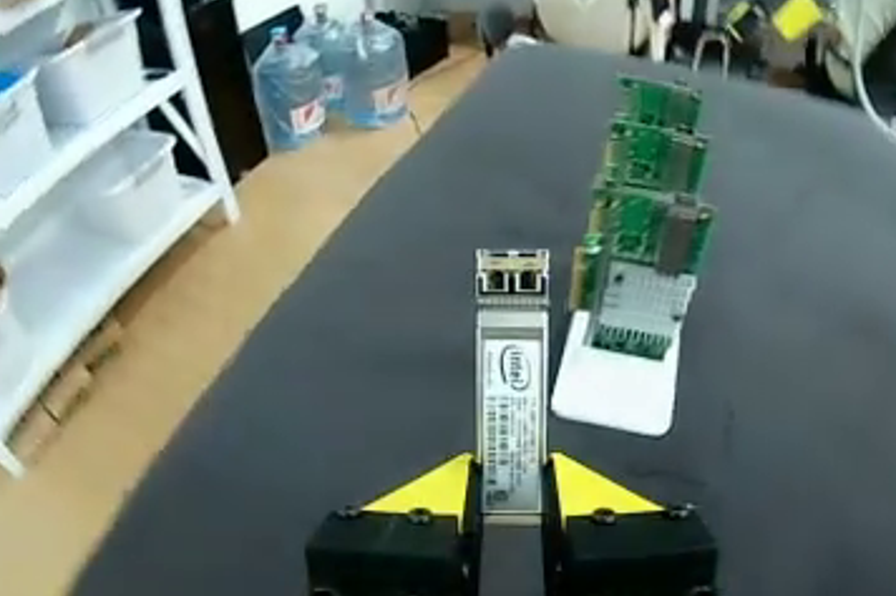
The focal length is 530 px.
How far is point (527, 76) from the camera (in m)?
0.733
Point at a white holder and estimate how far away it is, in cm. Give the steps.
Pixel: (612, 388)
Edge pixels: (560, 362), (675, 390)
Size in the image = √((675 − 560)² + (390 − 362)²) = 118 px
Physical size ≈ 8.2 cm
Depth = focal length × physical size ÷ size in the image = 530 × 8.2 ÷ 118 = 36.8 cm
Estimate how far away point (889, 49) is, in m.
1.390
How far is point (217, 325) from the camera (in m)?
1.323
